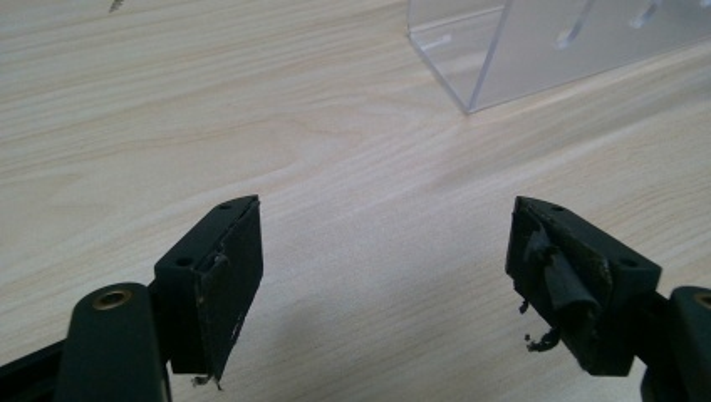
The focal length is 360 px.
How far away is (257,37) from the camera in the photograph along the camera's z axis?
0.195m

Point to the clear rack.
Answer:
(537, 51)

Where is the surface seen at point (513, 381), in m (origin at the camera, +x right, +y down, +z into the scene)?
(0.047, 0.053, 0.106)

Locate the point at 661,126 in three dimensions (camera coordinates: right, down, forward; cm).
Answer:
(13.7, -3.3, 16.0)

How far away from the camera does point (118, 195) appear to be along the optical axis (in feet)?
0.464

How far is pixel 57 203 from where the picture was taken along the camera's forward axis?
139 mm

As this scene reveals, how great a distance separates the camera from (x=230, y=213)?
0.081 meters

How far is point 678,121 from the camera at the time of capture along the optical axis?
0.531 feet

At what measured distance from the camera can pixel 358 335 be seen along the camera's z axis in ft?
0.373

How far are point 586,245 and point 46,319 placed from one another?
15.5 centimetres

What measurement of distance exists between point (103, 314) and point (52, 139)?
142 millimetres

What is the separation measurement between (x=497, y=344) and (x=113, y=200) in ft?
0.485

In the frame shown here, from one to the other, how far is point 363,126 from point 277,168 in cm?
4.2

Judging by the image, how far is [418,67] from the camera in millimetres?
181

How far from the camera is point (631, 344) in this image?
6.8cm

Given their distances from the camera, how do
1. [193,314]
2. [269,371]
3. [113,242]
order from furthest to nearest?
[113,242] → [269,371] → [193,314]

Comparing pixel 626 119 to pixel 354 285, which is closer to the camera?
pixel 354 285

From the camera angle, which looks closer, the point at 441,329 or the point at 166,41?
the point at 441,329
